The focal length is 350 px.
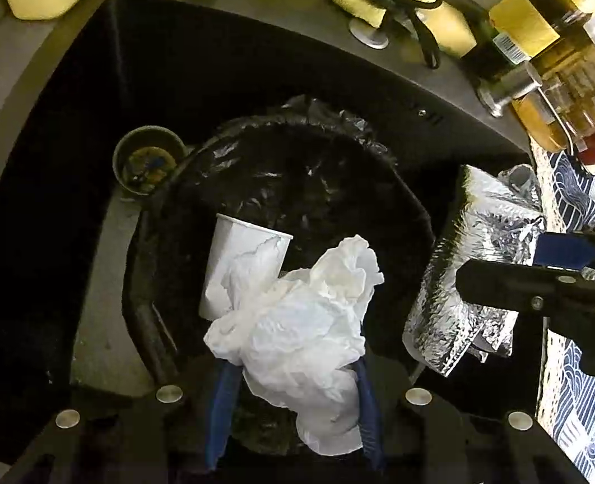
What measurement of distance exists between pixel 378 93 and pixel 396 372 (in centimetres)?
23.7

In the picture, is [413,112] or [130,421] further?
[413,112]

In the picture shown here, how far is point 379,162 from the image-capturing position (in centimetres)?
28.8

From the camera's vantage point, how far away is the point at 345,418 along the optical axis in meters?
0.089

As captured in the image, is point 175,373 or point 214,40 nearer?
point 175,373

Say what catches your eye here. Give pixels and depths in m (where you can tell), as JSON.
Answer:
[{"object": "paper cup", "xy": [238, 256]}, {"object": "black-lined bin", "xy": [294, 150], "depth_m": 0.296}, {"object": "crumpled white tissue", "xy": [300, 335], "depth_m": 0.088}]

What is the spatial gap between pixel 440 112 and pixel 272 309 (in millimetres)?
251

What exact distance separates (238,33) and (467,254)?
212 millimetres

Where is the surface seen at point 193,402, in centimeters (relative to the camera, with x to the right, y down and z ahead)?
(-2.6, 3.9, 7.5)

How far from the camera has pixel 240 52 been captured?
23.5cm

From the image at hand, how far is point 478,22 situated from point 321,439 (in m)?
0.369

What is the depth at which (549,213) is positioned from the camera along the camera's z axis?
10.77 inches

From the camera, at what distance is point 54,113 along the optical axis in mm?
169

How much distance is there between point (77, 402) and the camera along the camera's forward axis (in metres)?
0.255

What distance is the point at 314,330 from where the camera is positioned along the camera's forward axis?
0.091 metres

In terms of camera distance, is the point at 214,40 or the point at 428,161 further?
the point at 428,161

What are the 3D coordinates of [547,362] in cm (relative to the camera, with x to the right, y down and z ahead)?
(21.8, 10.4, 22.9)

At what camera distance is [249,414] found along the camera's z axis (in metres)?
0.188
